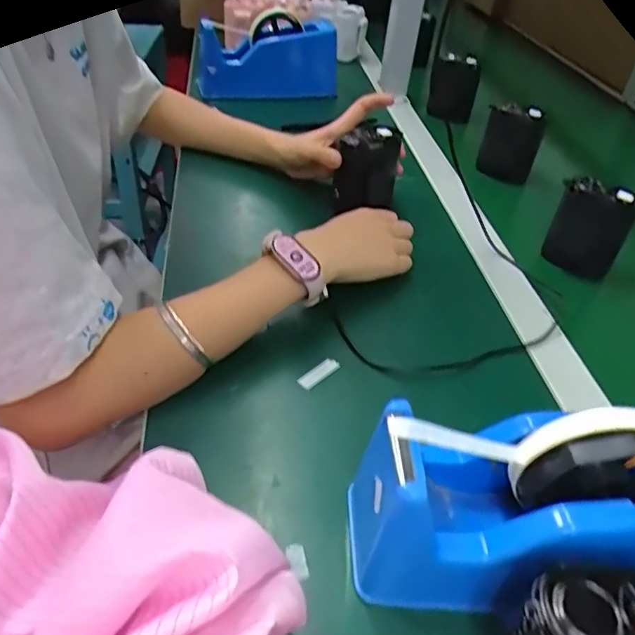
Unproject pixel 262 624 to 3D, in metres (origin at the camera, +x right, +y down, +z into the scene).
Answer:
(-0.020, 0.114, 0.202)

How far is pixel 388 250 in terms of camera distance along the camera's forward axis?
1.563 feet

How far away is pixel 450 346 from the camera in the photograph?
0.440m

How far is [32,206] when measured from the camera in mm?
283

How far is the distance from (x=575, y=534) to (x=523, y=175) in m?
0.544

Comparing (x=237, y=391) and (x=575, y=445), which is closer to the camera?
(x=575, y=445)

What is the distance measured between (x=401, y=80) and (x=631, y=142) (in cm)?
43.0

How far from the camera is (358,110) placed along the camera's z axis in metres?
0.568

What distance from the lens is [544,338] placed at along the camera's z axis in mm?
457

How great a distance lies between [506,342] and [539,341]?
0.097 ft

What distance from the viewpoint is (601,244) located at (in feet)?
1.719

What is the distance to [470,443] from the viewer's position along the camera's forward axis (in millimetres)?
271

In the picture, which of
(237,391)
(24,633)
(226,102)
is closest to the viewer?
(24,633)

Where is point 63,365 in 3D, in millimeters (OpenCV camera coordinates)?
(-146, 28, 310)

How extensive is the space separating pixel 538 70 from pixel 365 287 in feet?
3.841

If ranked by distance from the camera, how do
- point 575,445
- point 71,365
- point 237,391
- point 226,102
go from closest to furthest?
point 575,445
point 71,365
point 237,391
point 226,102

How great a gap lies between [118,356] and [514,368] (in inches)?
11.84

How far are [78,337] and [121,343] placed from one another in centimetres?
2.8

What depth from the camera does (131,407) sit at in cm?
35.5

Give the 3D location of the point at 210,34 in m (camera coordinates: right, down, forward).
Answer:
(-0.159, -0.420, 0.802)

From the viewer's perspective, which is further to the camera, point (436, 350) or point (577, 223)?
point (577, 223)

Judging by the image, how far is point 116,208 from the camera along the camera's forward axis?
1217mm
